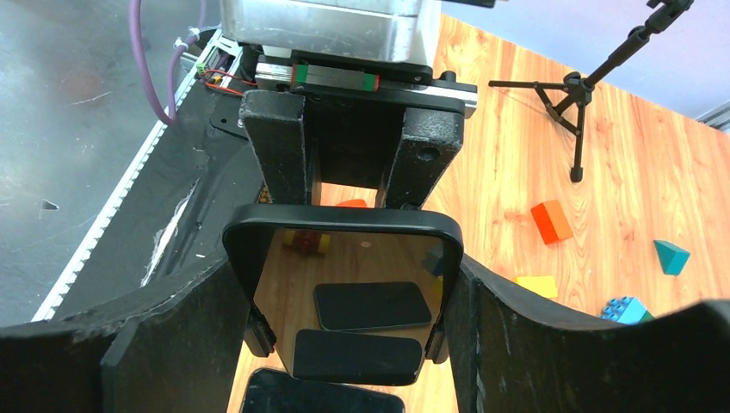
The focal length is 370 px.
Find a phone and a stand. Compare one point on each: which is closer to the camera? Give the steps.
Phone: pixel (358, 305), depth ≈ 12.8 cm
Stand: pixel (578, 86), depth ≈ 49.4 cm
Depths: 12.8 < 49.4
Answer: phone
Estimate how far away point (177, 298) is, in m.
0.088
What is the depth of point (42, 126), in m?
0.360
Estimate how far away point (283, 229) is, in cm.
10.3
